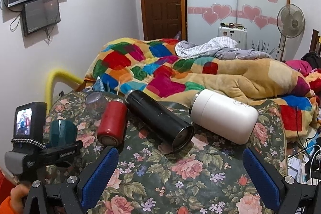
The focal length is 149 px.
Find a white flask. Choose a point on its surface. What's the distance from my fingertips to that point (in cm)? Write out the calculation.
Where the fingertips would meet: at (180, 147), depth ≈ 12.9 cm
White flask: at (223, 116), depth ≈ 28.0 cm
Ahead = object depth − fingertip depth = 28.0 − 12.9 = 15.1 cm
Right of the fingertips ≈ 8.6 cm
Down from the fingertips ≈ -1.9 cm
Distance = √(ahead² + right² + down²) = √(15.1² + 8.6² + (-1.9)²) = 17.5 cm
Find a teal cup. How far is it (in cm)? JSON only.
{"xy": [62, 132], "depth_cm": 22.9}
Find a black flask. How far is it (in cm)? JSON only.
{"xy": [160, 120], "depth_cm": 29.6}
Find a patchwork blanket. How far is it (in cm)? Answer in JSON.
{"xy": [184, 75], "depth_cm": 73.9}
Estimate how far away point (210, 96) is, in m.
0.30
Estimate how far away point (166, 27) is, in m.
2.49
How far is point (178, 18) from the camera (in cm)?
234.7
